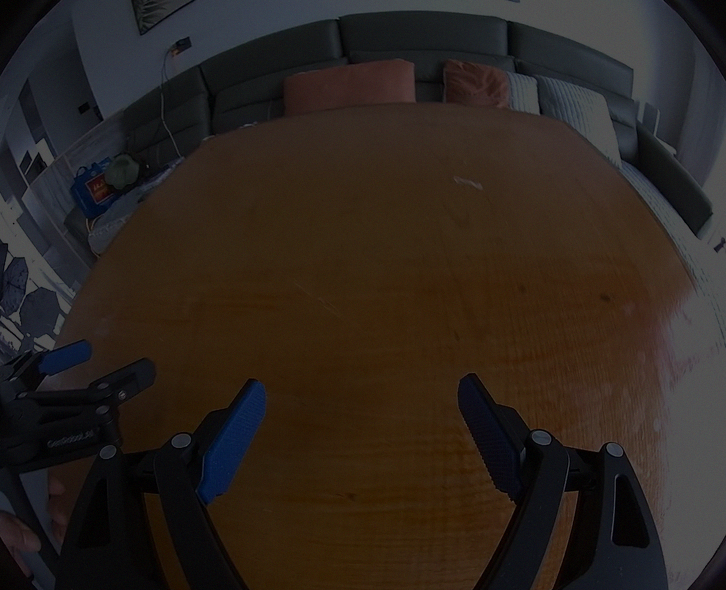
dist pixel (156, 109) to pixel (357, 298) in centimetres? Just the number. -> 195.9
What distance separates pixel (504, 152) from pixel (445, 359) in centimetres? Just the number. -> 27.3
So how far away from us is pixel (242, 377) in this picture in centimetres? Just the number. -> 14.3
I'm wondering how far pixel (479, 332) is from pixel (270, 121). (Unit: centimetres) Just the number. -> 53.3
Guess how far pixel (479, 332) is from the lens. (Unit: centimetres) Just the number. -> 14.9
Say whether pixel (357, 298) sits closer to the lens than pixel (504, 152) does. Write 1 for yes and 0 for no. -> 1
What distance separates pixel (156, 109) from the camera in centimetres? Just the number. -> 112.8
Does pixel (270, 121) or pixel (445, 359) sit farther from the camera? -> pixel (270, 121)
